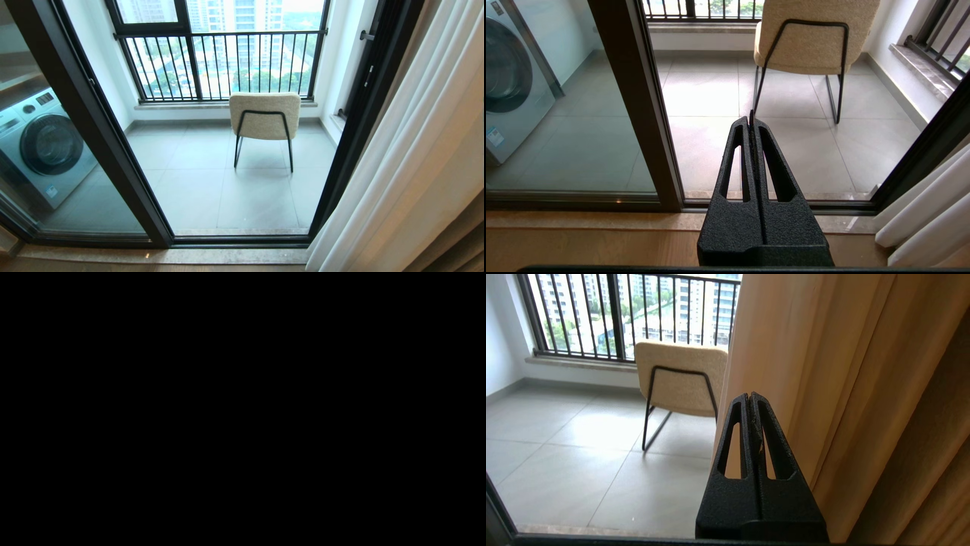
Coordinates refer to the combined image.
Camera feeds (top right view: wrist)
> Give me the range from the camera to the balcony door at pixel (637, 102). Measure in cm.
Approx. 71.4cm
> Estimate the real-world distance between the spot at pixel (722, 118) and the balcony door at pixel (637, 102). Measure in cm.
Approx. 101.0cm
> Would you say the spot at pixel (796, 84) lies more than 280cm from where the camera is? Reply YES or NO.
NO
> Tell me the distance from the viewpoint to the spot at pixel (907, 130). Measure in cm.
Approx. 160.0cm
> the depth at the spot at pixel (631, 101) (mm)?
Approx. 712mm
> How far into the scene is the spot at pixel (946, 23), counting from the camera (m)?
Approx. 1.548m
